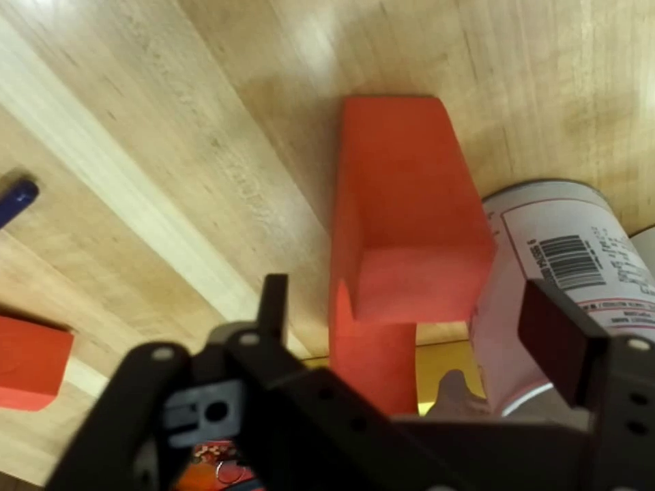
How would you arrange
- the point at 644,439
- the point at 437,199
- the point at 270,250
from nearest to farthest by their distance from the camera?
the point at 644,439 → the point at 437,199 → the point at 270,250

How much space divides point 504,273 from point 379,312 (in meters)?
0.07

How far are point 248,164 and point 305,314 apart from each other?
0.10 m

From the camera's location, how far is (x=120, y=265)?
243mm

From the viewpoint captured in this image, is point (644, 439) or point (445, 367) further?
point (445, 367)

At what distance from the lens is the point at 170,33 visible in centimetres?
16.1

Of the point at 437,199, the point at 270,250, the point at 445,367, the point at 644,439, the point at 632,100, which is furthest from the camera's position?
the point at 445,367

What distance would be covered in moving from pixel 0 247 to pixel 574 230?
0.821 ft

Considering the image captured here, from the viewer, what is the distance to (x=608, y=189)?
21.6 cm

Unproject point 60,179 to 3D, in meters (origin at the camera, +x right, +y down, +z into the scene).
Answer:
(-0.110, -0.027, 0.203)

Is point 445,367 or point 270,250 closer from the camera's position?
point 270,250

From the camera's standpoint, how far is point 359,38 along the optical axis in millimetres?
164

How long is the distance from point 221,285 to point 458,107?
144 mm

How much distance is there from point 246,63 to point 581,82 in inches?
4.63

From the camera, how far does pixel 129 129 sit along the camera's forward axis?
187 mm

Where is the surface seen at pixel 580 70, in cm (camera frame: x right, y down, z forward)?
(8.7, -6.1, 17.5)

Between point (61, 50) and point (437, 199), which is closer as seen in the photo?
point (437, 199)

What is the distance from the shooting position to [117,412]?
9.1 centimetres

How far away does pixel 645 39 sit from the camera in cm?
16.8

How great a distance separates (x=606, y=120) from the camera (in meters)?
0.19

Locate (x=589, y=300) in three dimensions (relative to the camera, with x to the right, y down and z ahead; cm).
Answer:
(8.7, 1.8, 16.9)

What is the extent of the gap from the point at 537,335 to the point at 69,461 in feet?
0.43

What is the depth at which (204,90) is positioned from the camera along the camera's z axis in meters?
0.18
